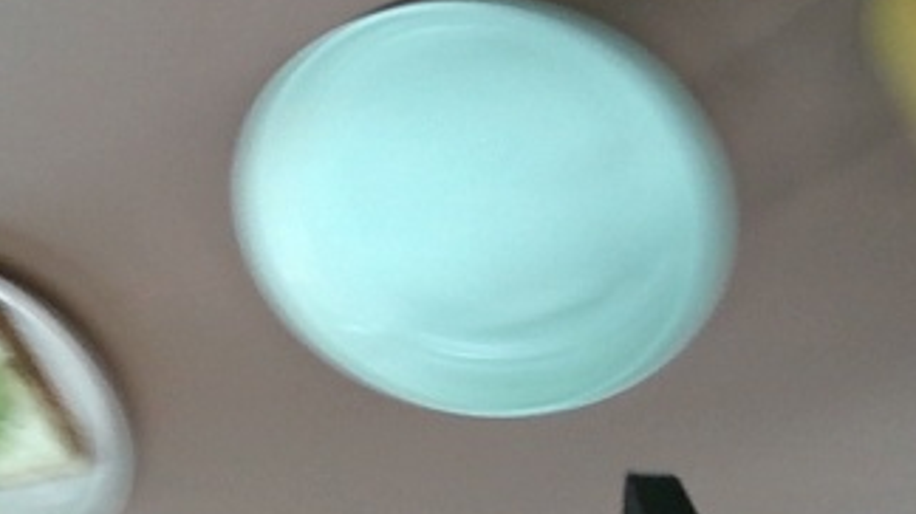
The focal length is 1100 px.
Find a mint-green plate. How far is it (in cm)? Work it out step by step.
Pixel: (484, 199)
Opposite edges: (236, 204), (730, 204)
Apparent size = 730 − 236 = 494 px
Actual size ≈ 21.1 cm
Depth = focal length × actual size / apparent size = 1100 × 21.1 / 494 = 47.0 cm
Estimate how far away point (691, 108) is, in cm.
43.8
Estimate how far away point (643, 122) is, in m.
0.433
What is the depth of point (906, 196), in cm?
43.3
